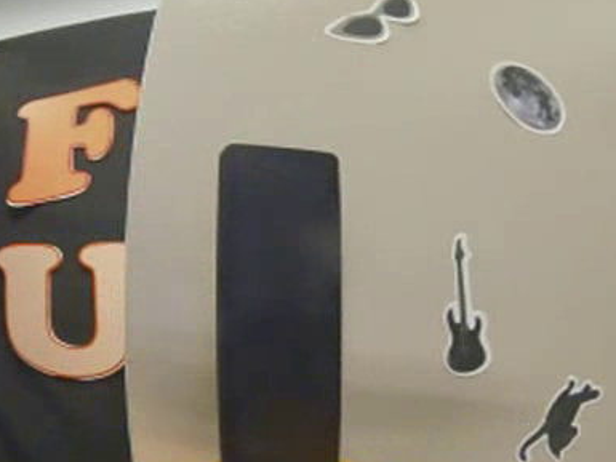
Figure out the depth difference between the spot at pixel (527, 195) and the closer spot at pixel (204, 184) Estimated 31 mm.
Judging by depth only, is the spot at pixel (4, 402) nearer to the viewer than the spot at pixel (519, 183)? Yes or no? no
Which of the two, the spot at pixel (463, 227) or the spot at pixel (244, 218), is further from the camera? The spot at pixel (463, 227) is further away.
The spot at pixel (263, 160) — depth? Its depth is about 126 mm.
